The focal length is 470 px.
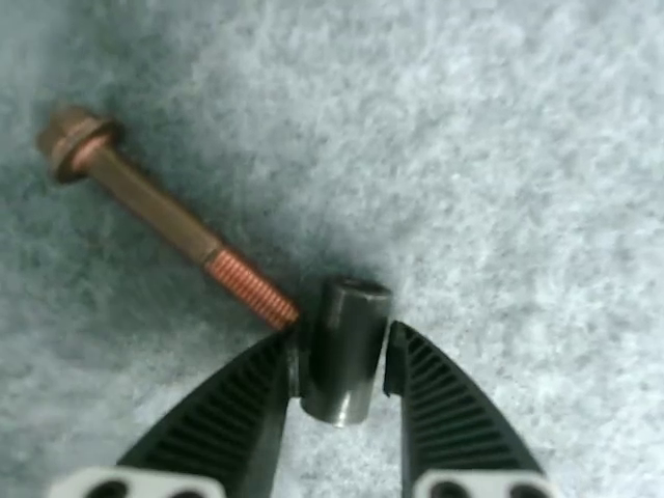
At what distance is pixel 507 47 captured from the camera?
112mm

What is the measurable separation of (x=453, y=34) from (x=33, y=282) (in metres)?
0.121

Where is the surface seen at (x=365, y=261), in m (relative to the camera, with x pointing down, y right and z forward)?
(0.003, 0.005, 0.120)

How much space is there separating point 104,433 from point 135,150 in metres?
0.075

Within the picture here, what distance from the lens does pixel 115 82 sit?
0.113m

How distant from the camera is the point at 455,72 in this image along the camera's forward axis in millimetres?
113

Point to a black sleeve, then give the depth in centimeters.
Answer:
(344, 389), 10.6 centimeters

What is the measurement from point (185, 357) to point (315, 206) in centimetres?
5.2

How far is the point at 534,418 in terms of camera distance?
12.6 centimetres

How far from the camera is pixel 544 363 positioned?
0.405 ft

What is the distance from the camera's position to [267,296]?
0.113 m

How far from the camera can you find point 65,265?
0.391 ft

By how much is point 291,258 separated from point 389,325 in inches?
1.21

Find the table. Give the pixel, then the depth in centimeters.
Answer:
(519, 156), 11.6 centimeters

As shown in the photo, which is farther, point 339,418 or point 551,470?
point 551,470

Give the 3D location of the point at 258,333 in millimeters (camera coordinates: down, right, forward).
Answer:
(22, -22, 122)

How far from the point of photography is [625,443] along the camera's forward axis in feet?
0.416
